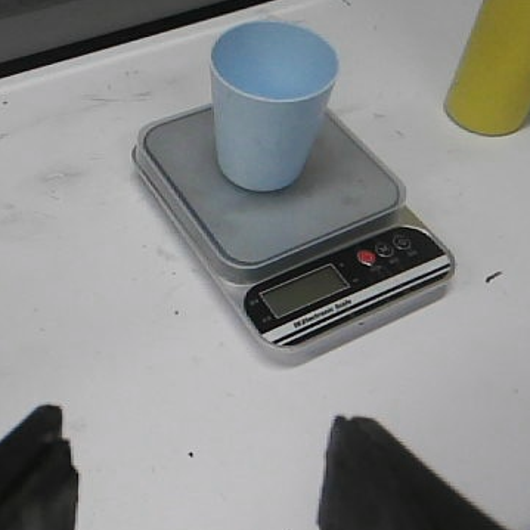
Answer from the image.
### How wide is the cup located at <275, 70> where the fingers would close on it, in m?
Approx. 0.065 metres.

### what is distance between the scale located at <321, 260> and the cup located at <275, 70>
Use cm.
Approx. 12.3 centimetres.

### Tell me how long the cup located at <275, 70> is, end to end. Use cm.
Approx. 10.0 centimetres.

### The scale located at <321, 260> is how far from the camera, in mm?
Approx. 457 millimetres.

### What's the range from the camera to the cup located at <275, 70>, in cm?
Approx. 45.5 centimetres.

